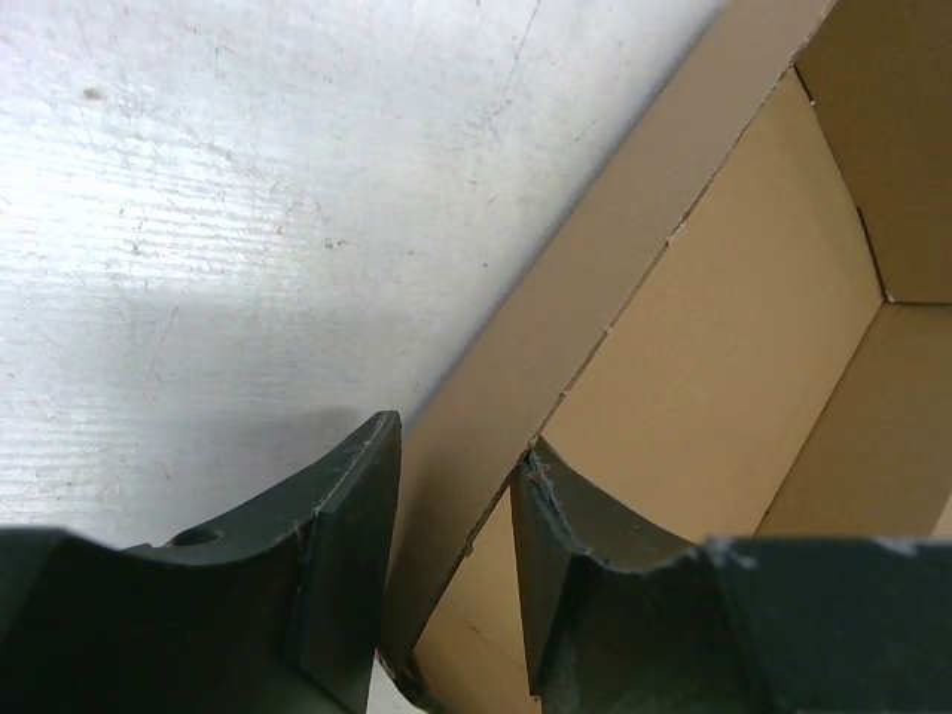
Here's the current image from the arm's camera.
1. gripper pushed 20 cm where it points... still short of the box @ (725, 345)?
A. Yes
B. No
B
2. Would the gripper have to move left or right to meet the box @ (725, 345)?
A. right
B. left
A
